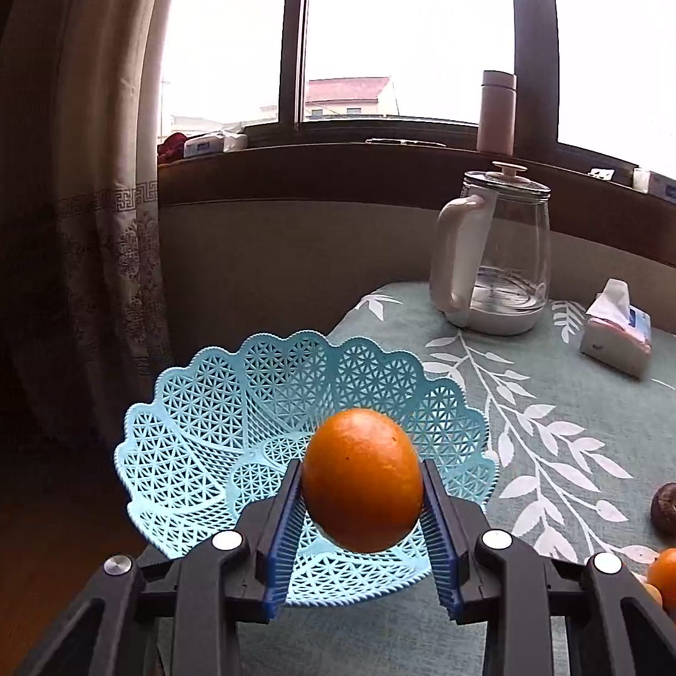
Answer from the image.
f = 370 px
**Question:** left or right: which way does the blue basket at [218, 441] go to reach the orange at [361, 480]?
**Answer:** right

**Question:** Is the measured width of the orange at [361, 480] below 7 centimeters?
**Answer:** yes

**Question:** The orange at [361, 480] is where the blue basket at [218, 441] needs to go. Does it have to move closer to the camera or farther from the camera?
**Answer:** closer

